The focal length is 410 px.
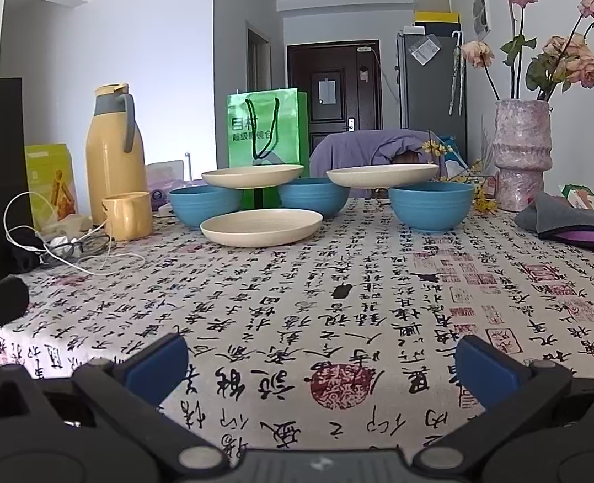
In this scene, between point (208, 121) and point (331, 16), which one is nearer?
point (208, 121)

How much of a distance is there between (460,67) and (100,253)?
317.3 cm

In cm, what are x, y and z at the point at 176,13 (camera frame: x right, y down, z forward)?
(-100.0, -183.5, 286.2)

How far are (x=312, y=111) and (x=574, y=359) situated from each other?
16.725ft

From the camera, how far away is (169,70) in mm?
2986

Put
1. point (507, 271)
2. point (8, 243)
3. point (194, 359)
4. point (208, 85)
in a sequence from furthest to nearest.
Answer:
point (208, 85), point (8, 243), point (507, 271), point (194, 359)

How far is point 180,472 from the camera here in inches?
2.07

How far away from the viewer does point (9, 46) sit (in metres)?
3.246

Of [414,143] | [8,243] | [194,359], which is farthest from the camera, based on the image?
[414,143]

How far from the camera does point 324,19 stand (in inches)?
182.31

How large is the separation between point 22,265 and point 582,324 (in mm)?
683

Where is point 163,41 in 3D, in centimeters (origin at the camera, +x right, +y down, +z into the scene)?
(-110.6, -161.8, 293.6)

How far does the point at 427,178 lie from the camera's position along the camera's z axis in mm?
629

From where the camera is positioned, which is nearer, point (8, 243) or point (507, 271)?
point (507, 271)

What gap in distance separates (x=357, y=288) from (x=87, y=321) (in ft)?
0.897

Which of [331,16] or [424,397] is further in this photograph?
[331,16]

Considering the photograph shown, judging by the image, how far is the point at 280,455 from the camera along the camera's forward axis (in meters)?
0.056

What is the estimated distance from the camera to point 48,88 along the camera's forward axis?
3274 mm

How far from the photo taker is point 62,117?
330.2 cm

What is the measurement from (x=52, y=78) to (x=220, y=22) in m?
1.771

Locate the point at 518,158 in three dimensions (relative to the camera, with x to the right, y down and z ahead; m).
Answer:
(0.446, -0.168, 0.732)

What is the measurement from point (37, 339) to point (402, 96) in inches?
131.08

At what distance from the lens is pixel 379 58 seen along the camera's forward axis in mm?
4665
